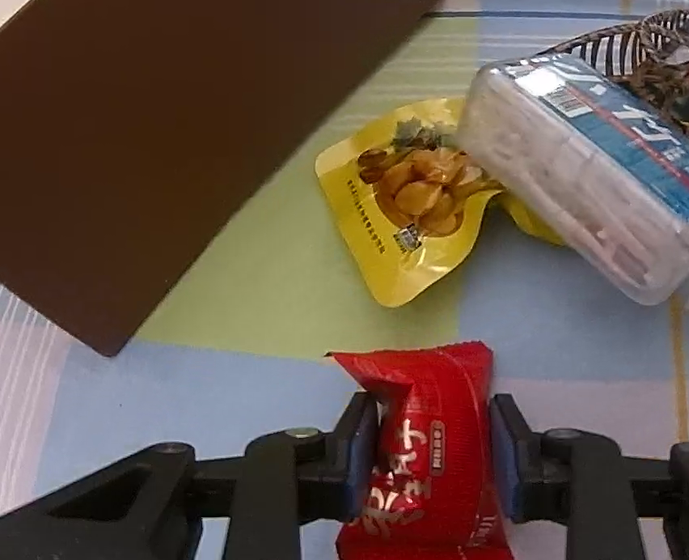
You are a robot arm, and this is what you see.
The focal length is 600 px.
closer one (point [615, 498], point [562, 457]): point [615, 498]
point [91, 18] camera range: 5.4 inches
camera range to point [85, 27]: 5.4 inches
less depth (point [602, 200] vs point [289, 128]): point [602, 200]
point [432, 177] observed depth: 7.6 inches
